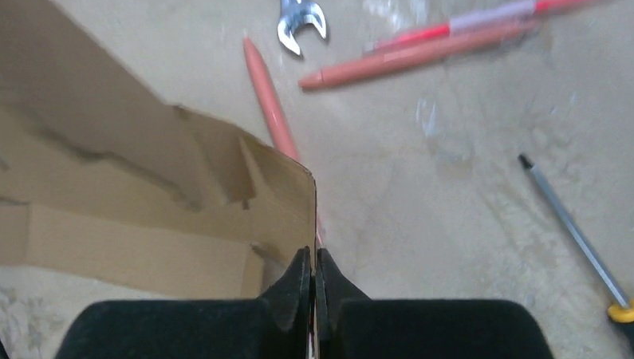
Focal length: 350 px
- So how far away from us is point (529, 264) in this picture (meters)? Tell me briefly.
- Roughly 0.204 metres from the viewpoint.
- Determine whether point (429, 68) is located at a distance greater than 0.1 metres from the camera. Reply YES or NO.
- YES
- Which is the more distant of point (584, 166) and point (5, 183)? Answer in a sentence.
- Point (5, 183) sits farther back.
- Quick check: how far is the screwdriver at (580, 238) from point (429, 68) (meters)? Tell me briefly.
- approx 0.133 metres
- As seen in the photo, which lies farther from the camera: the screwdriver at (580, 238) or point (40, 175)? Answer in a sentence.
- Point (40, 175) lies farther out.
- How far is point (97, 186) from where the picture was taken (meters)? Tell me briefly.
- Somewhere near 0.248 metres.
- Point (155, 5) — depth (meters)? Tell me briefly.
- Roughly 0.250 metres.
